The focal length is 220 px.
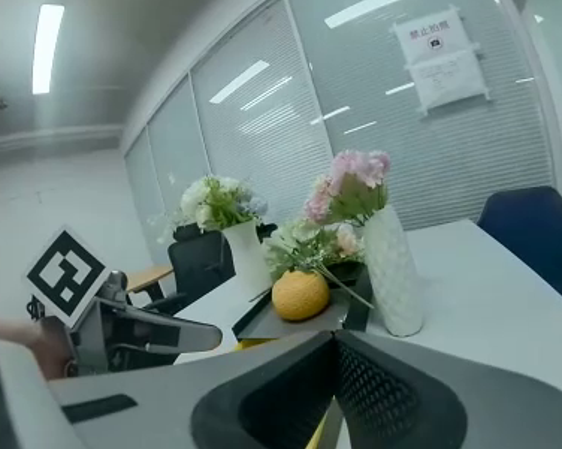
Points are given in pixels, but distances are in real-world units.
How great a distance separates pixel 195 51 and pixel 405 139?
6.819 ft

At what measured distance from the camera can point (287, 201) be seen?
148.1 centimetres

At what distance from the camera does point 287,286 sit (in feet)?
1.191

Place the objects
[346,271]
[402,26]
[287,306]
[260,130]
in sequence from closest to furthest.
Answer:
1. [287,306]
2. [346,271]
3. [402,26]
4. [260,130]

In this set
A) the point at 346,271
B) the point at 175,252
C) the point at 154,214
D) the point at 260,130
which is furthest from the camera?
the point at 154,214

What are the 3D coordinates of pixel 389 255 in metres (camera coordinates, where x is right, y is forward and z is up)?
(0.147, 0.284, -0.043)

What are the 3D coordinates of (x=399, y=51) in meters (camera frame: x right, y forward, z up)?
(0.538, 0.840, 0.864)

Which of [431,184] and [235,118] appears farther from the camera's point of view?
[235,118]

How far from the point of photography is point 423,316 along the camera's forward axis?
32.0 centimetres

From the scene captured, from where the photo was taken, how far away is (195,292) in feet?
6.005

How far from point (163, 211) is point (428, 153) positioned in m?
2.886

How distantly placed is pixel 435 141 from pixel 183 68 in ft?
7.750

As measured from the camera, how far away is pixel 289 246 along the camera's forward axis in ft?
1.565

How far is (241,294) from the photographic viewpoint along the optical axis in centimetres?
76.5

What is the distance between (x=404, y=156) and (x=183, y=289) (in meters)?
1.911

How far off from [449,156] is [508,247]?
1.656ft

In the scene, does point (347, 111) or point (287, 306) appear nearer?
point (287, 306)

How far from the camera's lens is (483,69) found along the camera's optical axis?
2.050ft

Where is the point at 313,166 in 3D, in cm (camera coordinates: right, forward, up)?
(18.2, 130.2, 34.1)

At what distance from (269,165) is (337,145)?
0.507 m

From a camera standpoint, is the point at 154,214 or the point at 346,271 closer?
the point at 346,271

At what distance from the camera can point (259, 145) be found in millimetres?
1535

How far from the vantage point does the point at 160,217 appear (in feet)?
9.437
